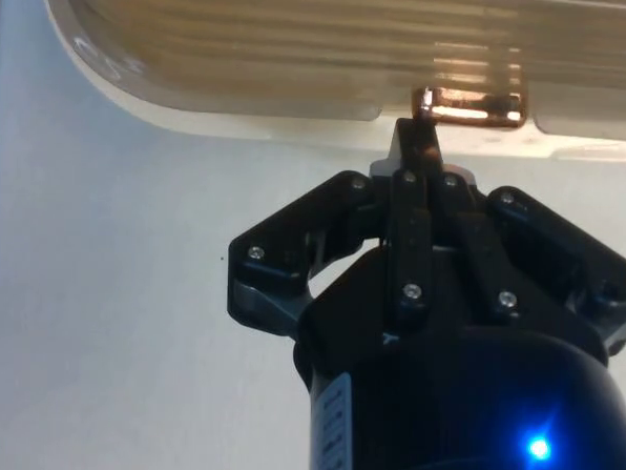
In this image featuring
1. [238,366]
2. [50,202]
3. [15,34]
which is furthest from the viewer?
[238,366]

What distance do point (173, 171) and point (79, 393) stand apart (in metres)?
0.214

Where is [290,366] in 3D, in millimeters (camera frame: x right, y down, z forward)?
(-19, 113, 545)

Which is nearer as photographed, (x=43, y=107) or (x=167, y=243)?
(x=43, y=107)

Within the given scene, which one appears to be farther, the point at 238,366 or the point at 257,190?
the point at 238,366

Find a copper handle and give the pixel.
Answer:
(471,106)

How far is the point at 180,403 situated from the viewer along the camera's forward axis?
0.552 m

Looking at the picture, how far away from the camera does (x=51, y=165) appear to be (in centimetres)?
47.2

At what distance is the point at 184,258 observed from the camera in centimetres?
50.3

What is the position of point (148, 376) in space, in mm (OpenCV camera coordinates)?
(-139, 120, 541)

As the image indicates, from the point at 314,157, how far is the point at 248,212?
0.067m

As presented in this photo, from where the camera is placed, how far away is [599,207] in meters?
0.507

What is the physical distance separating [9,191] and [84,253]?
0.069 m

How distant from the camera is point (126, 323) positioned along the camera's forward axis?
52.1 centimetres

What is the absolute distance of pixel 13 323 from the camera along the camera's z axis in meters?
0.515

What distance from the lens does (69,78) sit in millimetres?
451

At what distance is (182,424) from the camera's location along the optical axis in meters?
0.560

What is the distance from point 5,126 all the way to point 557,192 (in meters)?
0.414
